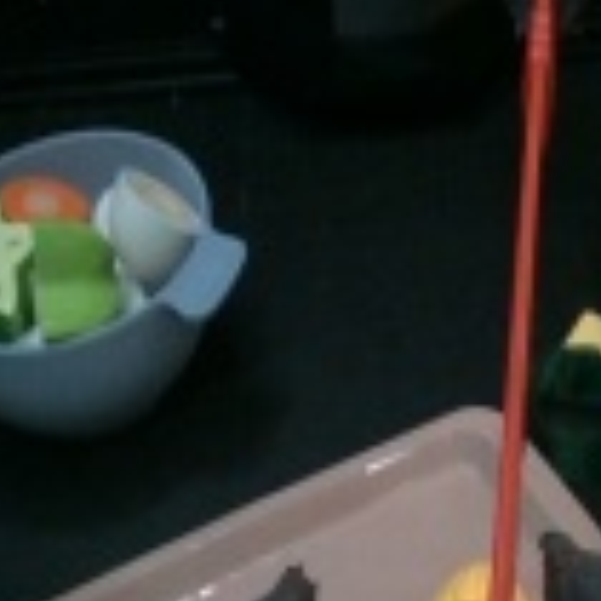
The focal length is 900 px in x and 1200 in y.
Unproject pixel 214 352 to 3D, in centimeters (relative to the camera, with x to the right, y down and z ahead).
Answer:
(-3.8, 1.8, 41.5)

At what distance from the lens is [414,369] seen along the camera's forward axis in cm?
39.7

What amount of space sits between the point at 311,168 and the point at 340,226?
45 mm

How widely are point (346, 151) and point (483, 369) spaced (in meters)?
0.153

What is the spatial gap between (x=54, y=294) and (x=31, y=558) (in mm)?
77

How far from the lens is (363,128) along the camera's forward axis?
524 mm

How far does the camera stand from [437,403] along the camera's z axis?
384mm

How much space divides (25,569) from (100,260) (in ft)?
0.311

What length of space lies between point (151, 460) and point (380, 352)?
0.106 meters

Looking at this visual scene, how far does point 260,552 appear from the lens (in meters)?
0.338

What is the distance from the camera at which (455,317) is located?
0.416m

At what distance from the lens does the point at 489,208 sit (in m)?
0.466

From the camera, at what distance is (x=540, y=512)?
32.9 cm

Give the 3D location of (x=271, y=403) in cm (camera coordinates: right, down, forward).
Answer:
(-1.2, 3.4, 39.2)

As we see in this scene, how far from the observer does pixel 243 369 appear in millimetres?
406

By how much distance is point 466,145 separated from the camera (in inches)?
19.82

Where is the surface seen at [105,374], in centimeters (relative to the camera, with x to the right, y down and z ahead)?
(-7.4, 2.2, 35.6)

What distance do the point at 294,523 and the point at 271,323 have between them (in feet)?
0.327
